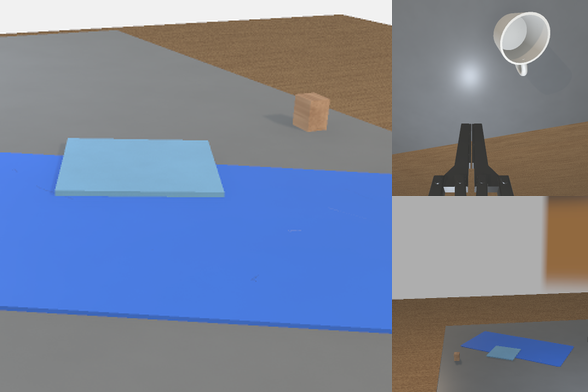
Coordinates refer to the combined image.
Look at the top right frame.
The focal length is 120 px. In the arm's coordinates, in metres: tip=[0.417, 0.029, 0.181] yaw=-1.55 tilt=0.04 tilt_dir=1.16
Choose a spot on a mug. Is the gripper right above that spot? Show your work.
Mug: pixel (521, 38)
Going straight down, the gripper lands at: (475, 65)
Gap right in the image ~ 0.095 m
Gap up in the image ~ 0.060 m
Image right, in the arm's axes = (cos(yaw), sin(yaw)) = (cos(-1.55), sin(-1.55)) = (0.021, -1.000)
Image up, in the arm's axes = (-sin(yaw), cos(yaw)) = (1.000, 0.021)
Move = gap right * image right + gap up * image up = 0.095 * (0.021, -1.000) + 0.060 * (1.000, 0.021) = (0.062, -0.094) m
Goal = tip + move = (0.417, 0.029) + (0.062, -0.094) = (0.479, -0.065) m
Length of the move = sqrt(0.062**2 + (-0.094)**2) = 0.113 m
Lined up (within 0.02 m)? 0.113 >= 0.02, so no
